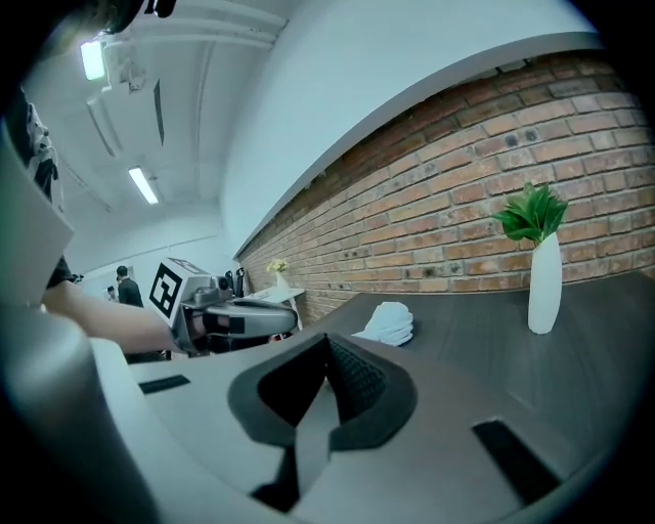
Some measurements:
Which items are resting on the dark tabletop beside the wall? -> A vase with green leaves and a white folded item
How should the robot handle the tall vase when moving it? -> Grip its body gently and keep it upright
Tell me the distance from the camera to the point at x=389, y=322. -> 35 cm
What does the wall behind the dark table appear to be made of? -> The wall behind the table appears to be made of reddish-brown bricks with mortar between them.
How far into the scene is pixel x=322, y=273, counting from the camera? -> 104 cm
Check whether the distance from the camera to pixel x=434, y=296 exceeds 40 cm. (yes/no) -> yes
